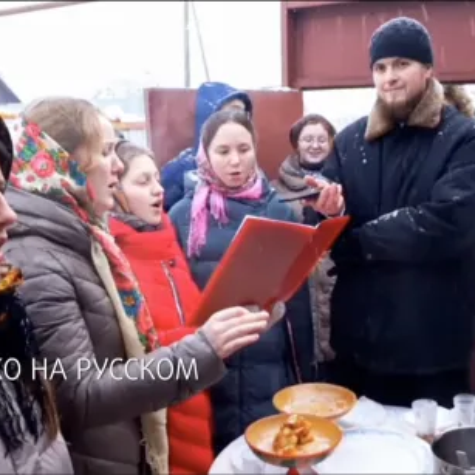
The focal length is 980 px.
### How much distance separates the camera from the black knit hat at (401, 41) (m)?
About 2.66 m

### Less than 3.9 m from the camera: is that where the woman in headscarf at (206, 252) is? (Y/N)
Y

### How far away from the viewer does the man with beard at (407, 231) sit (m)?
About 2.77 m

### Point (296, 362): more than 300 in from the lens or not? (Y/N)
N

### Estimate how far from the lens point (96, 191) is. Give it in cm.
About 260 cm

